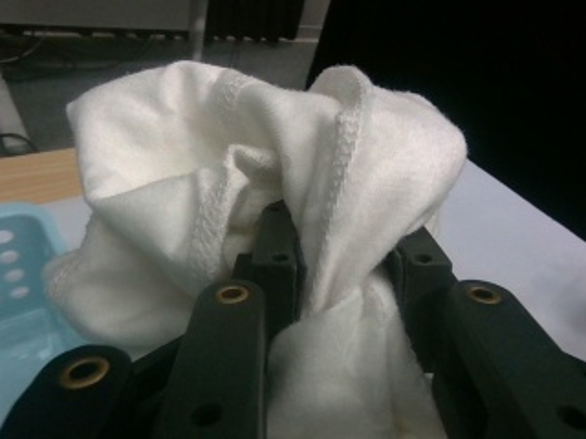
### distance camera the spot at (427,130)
Roughly 8.4cm.

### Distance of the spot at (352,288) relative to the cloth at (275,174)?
Around 3.4cm.

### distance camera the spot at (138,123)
Looks like 10.3cm.

